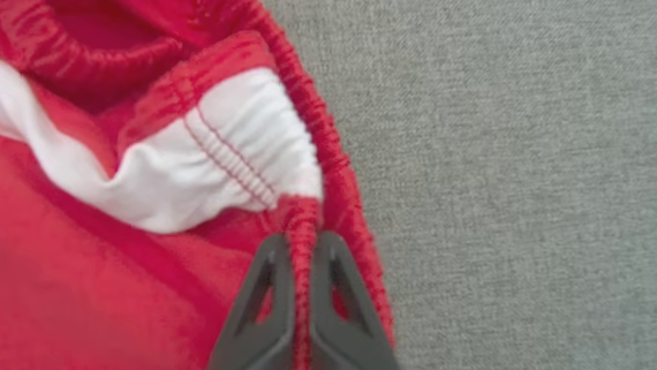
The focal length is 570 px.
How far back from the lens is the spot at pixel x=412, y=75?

I'd say 14.8 centimetres.

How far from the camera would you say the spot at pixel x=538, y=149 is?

It's 14.9 centimetres away.

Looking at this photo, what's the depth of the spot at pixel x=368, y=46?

I'd say 14.8 centimetres.

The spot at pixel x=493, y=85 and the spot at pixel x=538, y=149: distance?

Roughly 2.0 centimetres.

